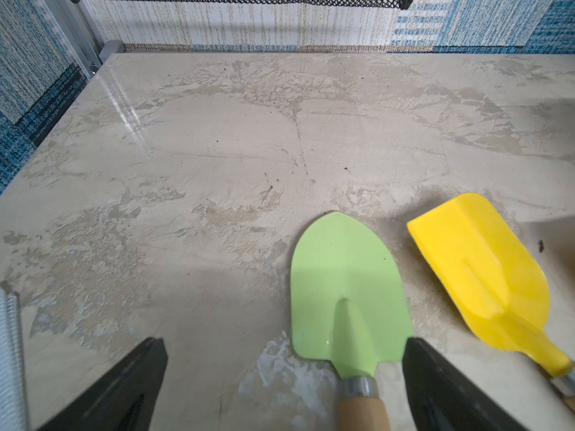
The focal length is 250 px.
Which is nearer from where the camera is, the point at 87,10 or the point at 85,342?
the point at 85,342

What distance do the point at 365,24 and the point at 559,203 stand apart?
300 millimetres

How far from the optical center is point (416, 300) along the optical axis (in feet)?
0.524

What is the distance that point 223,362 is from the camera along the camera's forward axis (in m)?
0.142

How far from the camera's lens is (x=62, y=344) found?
0.477 ft

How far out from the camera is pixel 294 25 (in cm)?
34.3

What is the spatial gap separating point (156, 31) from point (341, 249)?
39.4 cm

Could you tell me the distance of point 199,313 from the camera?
155 mm

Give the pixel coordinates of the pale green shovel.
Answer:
[346,285]

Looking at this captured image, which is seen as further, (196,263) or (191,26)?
(191,26)

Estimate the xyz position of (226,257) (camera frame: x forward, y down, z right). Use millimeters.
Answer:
(174, 27, -43)

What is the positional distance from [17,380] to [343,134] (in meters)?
0.275

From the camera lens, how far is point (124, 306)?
6.17 inches

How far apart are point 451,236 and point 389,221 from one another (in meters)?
0.041

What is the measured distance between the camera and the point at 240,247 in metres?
0.178

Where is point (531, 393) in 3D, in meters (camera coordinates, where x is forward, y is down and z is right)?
(0.134, 0.087, 0.127)

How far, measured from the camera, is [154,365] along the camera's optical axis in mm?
93
